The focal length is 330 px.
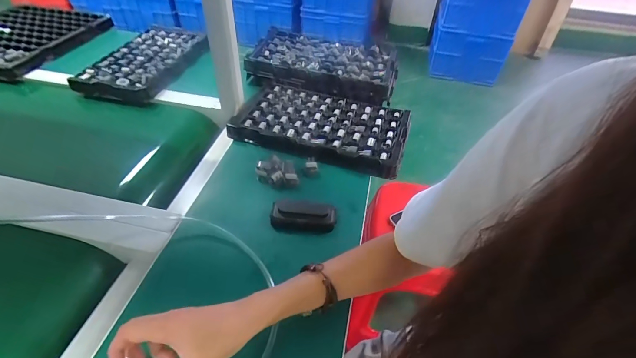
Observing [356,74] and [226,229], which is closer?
[226,229]

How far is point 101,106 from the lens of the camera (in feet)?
2.665

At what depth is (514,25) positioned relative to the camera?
7.304 ft

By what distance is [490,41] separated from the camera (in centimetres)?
215.4

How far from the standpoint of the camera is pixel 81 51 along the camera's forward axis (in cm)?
96.1

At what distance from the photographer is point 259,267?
1.630 ft

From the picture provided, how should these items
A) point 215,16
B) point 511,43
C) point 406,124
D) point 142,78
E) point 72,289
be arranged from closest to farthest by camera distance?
point 72,289
point 215,16
point 406,124
point 142,78
point 511,43

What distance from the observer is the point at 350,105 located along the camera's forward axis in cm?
79.9

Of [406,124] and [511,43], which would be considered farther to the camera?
[511,43]

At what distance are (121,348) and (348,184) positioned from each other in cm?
42.7

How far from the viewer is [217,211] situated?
561 mm

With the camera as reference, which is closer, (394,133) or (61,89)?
(394,133)

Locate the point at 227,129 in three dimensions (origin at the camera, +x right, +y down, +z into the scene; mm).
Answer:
(-193, -105, 708)

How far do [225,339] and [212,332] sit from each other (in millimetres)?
15

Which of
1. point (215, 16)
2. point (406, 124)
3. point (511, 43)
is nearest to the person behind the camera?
point (215, 16)

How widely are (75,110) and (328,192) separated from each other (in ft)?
2.179

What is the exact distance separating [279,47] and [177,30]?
1.210ft

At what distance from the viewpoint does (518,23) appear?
7.490 feet

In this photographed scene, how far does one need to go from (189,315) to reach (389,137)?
501 mm

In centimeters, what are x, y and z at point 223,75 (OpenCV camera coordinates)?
(-21.1, -23.0, 74.1)

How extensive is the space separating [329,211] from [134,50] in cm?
77.9

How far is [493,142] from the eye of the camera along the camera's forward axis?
277mm

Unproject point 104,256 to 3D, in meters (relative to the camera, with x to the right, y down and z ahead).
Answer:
(-0.347, 0.127, 0.541)
